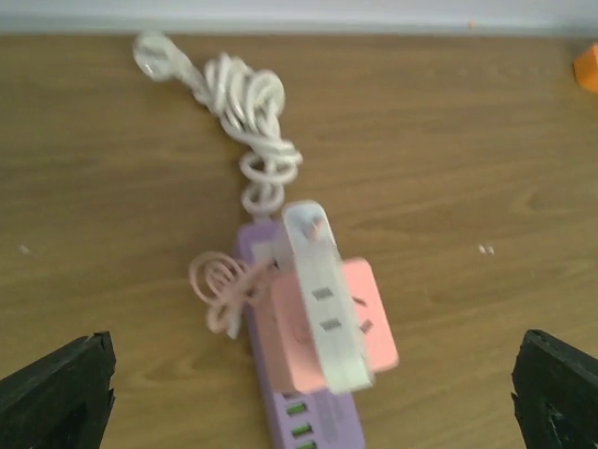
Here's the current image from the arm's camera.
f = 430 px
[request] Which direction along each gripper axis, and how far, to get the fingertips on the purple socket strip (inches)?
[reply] That's 0.1 inches to the right, 6.2 inches down and 4.0 inches forward.
